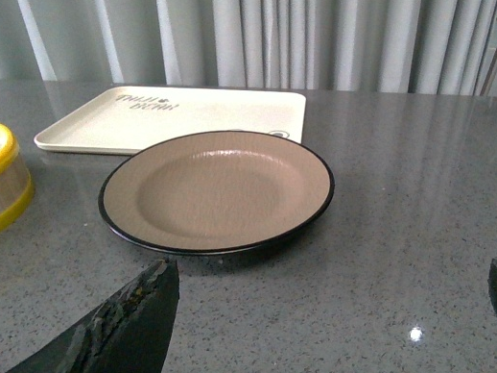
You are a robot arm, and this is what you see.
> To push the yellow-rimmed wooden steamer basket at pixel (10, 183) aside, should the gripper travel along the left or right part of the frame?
Left.
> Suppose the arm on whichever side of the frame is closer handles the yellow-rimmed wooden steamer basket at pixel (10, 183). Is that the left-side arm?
Yes.
